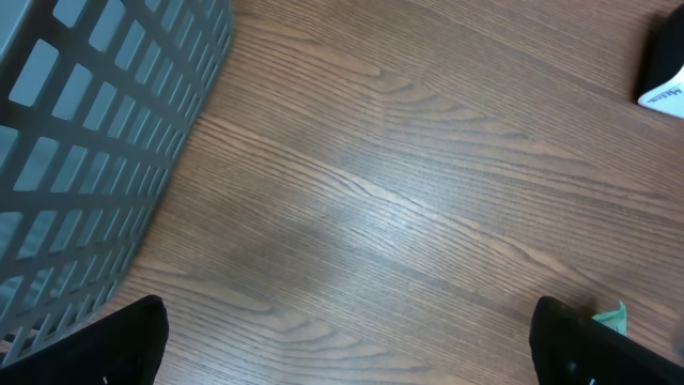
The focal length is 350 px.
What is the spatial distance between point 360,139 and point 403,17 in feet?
0.488

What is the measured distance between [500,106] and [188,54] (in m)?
0.325

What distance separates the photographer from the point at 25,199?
156 millimetres

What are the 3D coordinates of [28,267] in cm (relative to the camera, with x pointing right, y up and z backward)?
(-16.5, -3.9, -18.0)

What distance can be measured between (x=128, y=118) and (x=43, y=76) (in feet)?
0.263

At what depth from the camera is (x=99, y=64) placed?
6.62 inches

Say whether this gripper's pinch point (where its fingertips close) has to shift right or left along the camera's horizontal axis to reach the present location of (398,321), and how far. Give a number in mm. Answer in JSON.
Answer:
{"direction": "right", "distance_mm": 59}

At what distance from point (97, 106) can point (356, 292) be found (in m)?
0.281

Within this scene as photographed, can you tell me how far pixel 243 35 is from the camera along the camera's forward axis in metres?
0.374

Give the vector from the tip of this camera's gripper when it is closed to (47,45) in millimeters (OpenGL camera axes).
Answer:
(-115, 92, -40)

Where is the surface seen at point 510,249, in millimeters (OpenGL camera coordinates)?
(186, -63, -387)

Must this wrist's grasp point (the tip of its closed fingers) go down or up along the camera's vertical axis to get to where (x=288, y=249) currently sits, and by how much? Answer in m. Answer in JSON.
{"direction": "down", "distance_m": 0.025}

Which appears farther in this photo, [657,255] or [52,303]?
[657,255]

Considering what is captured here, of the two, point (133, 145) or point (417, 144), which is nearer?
point (133, 145)

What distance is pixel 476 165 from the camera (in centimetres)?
38.8

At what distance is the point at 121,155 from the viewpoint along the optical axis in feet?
0.749

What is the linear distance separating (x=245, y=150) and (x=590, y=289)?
1.368ft

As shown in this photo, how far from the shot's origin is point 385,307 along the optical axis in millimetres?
372

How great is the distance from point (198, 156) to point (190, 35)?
13.9cm

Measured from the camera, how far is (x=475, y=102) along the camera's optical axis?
0.392 m

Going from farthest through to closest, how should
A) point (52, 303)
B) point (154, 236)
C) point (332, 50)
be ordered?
point (332, 50)
point (154, 236)
point (52, 303)

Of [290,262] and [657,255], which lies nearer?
[290,262]

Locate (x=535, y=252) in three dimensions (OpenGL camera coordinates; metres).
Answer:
(0.216, -0.067, -0.389)

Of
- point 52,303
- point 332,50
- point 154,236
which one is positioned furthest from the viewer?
point 332,50

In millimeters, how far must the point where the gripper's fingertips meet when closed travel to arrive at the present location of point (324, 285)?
281

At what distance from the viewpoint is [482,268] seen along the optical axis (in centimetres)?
38.3

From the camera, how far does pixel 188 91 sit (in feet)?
0.973
